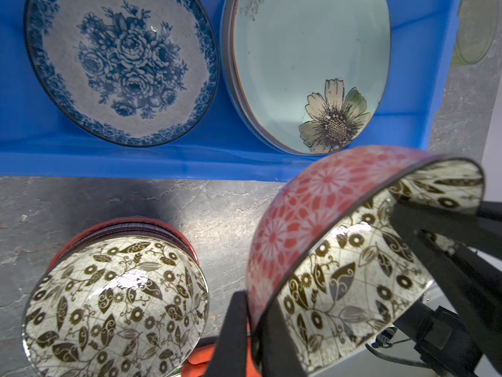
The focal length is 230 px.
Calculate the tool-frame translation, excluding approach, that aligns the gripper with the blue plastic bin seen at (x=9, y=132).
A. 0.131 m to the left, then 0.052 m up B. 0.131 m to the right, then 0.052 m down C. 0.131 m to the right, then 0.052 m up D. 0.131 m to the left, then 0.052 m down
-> A
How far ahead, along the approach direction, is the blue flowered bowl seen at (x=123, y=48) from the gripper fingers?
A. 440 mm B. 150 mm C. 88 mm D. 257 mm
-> B
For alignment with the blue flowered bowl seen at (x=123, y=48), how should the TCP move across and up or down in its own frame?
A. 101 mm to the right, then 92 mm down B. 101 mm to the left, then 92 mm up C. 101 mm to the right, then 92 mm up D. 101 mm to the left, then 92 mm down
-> B
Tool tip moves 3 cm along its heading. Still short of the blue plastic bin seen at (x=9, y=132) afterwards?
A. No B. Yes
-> B
